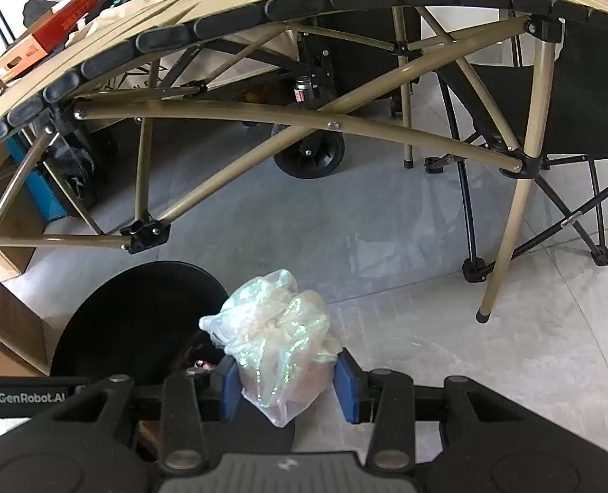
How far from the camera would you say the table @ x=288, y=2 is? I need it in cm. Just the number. 12.5
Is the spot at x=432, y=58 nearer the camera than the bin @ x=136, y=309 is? Yes.
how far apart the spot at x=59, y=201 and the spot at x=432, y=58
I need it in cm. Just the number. 110.5
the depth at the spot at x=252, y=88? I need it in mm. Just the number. 1143
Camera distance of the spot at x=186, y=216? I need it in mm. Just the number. 833
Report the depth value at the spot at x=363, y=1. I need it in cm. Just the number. 12.6
